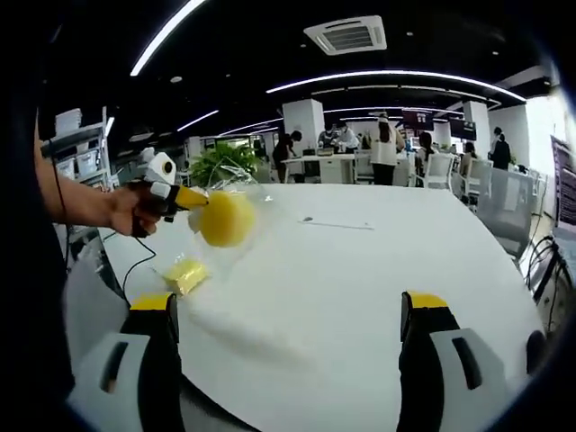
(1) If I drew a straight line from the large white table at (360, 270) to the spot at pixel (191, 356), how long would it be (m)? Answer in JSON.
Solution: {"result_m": 0.37}
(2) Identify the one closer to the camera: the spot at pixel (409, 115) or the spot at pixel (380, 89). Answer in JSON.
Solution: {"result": "spot at pixel (409, 115)"}
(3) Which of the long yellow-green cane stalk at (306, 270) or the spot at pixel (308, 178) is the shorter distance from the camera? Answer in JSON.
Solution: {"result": null}
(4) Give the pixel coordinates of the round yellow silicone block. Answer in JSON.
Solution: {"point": [225, 218]}
